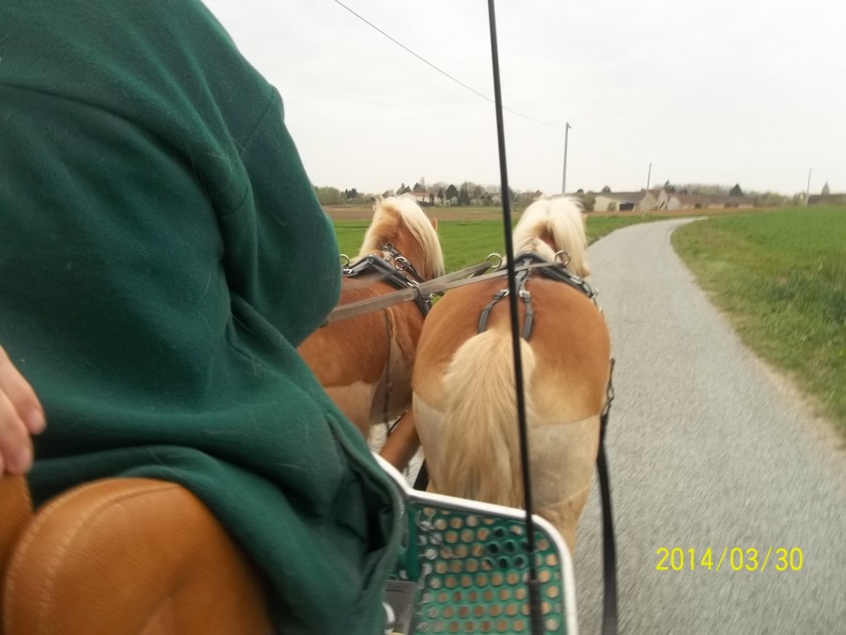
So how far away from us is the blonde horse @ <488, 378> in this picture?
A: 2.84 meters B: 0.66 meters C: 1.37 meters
A
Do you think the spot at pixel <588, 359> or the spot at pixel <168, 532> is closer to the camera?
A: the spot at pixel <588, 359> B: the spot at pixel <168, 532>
B
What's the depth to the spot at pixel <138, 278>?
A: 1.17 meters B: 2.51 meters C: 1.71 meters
C
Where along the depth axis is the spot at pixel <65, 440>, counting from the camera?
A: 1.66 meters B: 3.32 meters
A
